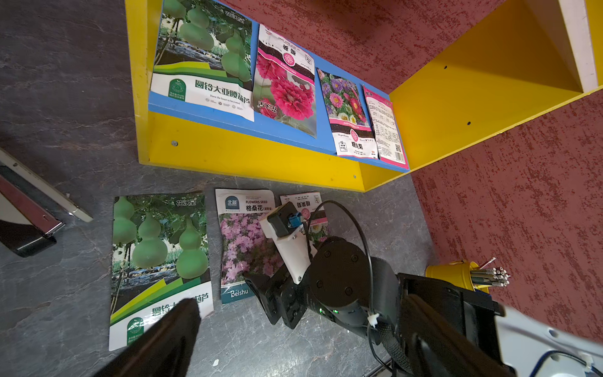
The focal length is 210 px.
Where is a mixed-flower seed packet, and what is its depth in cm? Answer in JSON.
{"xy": [350, 127], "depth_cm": 39.5}
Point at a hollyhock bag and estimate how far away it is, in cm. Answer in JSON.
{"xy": [283, 100], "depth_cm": 31.6}
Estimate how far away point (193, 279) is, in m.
0.31
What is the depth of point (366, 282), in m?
0.18
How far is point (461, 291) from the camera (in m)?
0.21
